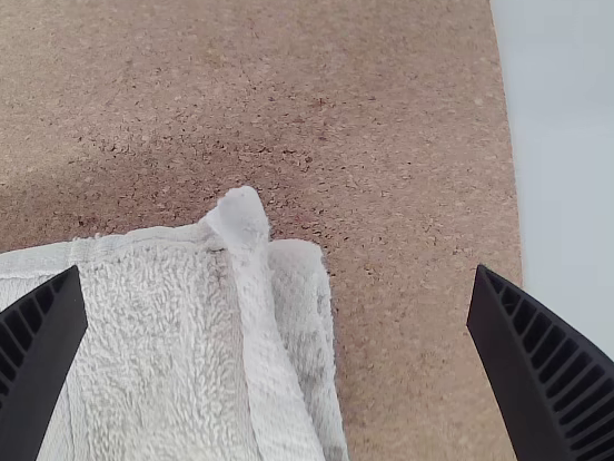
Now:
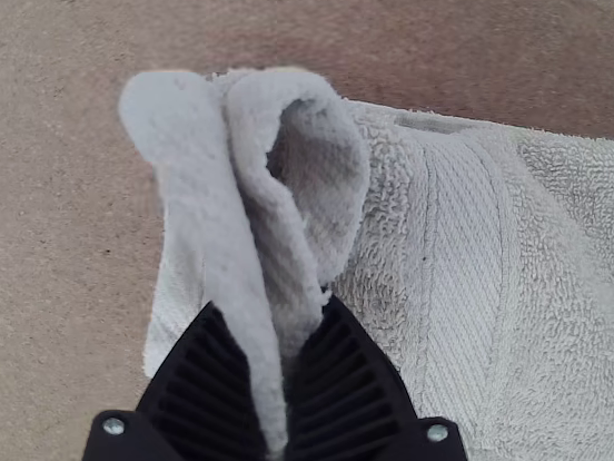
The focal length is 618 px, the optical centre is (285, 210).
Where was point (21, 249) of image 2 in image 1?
out of view
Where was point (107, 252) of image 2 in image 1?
out of view
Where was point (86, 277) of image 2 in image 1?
out of view
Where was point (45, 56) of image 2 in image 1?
out of view
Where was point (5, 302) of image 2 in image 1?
out of view
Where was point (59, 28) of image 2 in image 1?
out of view
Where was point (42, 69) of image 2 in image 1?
out of view
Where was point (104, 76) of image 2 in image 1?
out of view
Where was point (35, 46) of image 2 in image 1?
out of view
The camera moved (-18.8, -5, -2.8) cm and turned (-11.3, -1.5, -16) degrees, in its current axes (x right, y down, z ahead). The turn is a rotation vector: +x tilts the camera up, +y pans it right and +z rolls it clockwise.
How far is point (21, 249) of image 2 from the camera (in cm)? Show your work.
Match in image 1: out of view, so can't triangulate
Depth ≈ 21.8 cm
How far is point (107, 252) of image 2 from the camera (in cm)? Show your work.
Match in image 1: out of view, so can't triangulate
Depth ≈ 21.6 cm
